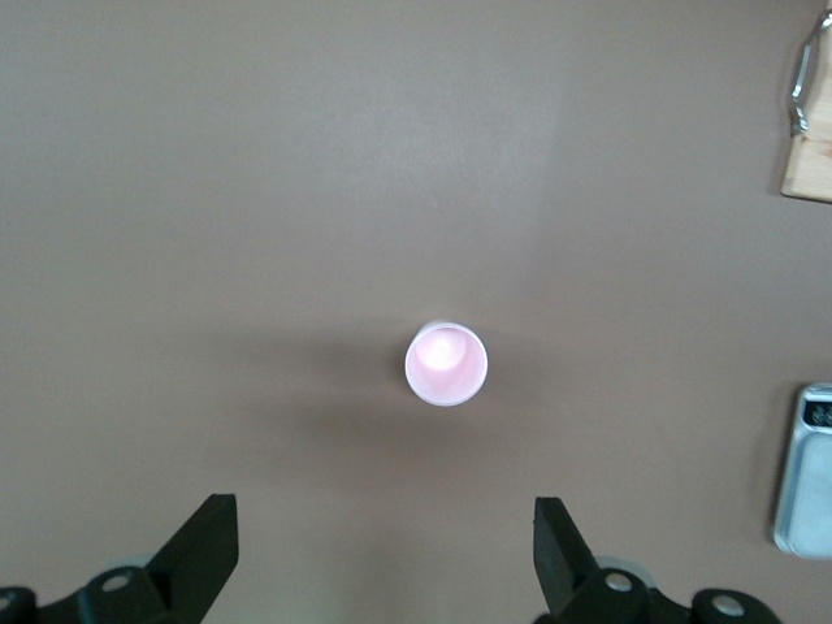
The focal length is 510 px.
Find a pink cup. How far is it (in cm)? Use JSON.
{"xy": [446, 360], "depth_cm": 54.5}
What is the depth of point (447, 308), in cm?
53.9
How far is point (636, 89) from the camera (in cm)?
50.8
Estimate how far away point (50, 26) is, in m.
0.48
